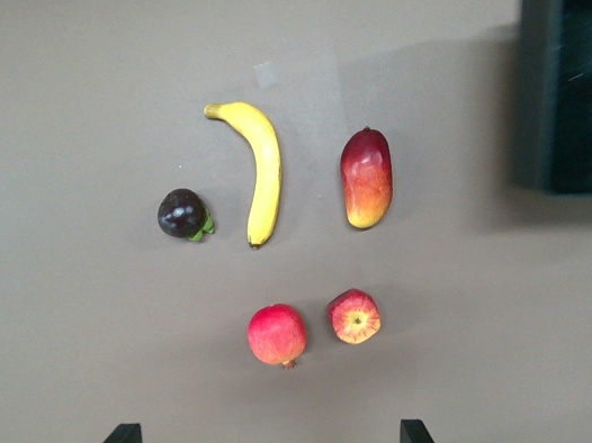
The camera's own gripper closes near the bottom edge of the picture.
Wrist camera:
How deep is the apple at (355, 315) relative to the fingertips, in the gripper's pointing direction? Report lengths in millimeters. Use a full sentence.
Projected onto the approach axis, the distance from the fingertips to the apple at (355, 315) comes to 378 millimeters.
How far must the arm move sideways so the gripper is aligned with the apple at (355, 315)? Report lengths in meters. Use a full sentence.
In the left-right direction, the apple at (355, 315) is displaced from the claw by 0.08 meters right.
